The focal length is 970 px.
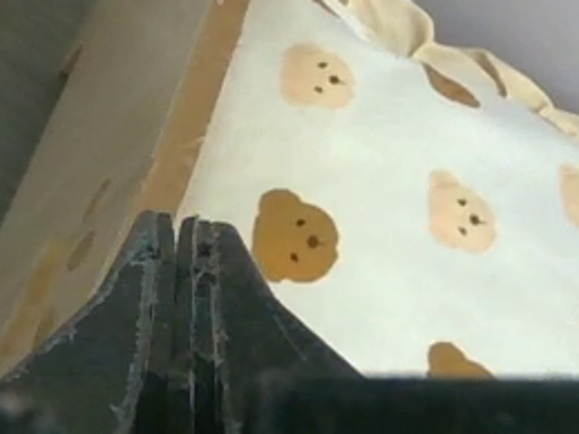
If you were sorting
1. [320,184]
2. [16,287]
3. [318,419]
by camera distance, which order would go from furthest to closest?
[320,184] → [16,287] → [318,419]

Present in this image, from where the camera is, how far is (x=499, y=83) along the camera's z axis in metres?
0.564

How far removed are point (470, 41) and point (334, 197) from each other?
0.331 m

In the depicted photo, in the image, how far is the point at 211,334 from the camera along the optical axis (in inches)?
3.83

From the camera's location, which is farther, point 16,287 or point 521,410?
point 16,287

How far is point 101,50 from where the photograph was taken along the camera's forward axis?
17.50 inches

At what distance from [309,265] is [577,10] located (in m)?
0.351

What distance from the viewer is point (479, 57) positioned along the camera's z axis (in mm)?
587

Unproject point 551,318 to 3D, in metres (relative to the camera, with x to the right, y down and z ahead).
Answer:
(0.103, 0.040, 0.401)

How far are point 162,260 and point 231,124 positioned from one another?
0.262m

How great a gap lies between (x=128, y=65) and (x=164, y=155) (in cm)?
11.3

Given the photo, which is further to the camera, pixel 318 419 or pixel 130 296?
pixel 130 296

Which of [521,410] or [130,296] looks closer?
[521,410]

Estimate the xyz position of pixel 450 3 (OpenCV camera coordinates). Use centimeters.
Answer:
(10.7, -14.4, 64.8)

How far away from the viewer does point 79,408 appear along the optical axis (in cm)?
7.8

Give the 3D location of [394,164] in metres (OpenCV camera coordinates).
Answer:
(0.042, -0.022, 0.401)

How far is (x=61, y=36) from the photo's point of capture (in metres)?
0.568

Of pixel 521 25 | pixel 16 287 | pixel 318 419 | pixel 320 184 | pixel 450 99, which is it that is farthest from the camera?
pixel 521 25

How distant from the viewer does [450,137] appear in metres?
0.430

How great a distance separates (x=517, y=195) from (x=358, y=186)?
0.291 ft

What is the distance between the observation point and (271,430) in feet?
0.128

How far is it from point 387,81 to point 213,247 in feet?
1.021

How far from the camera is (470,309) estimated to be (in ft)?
1.244
